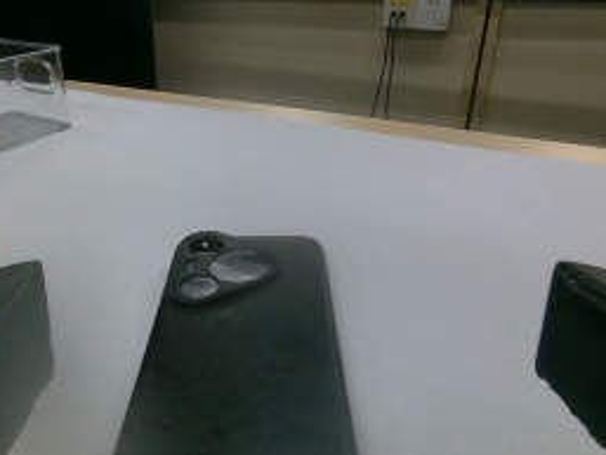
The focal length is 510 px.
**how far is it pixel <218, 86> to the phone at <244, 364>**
1667 millimetres

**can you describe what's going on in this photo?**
a dark phone with a chunky camera bump is lying on a white tabletop, between the two black jaws of a gripper. a clear plastic container is partly in view at the left. behind the table there's a beige wall with a white power outlet and dark cables hanging from it.

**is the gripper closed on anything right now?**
no, its jaws are apart and not holding anything.

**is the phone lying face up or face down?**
it's face down, with its back cameras showing.

